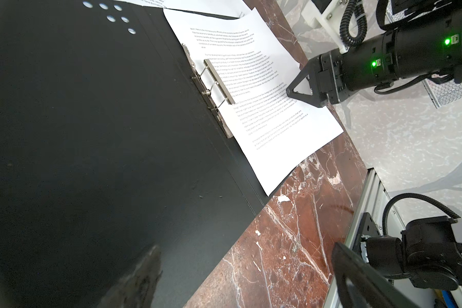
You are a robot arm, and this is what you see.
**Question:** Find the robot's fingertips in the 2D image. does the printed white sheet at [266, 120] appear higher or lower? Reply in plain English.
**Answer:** The printed white sheet at [266, 120] is higher in the 2D image.

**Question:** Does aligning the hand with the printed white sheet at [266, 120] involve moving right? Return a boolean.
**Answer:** true

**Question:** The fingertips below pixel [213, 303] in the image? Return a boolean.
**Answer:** False.

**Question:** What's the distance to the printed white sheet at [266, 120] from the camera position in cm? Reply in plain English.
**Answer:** That's 31.8 cm.

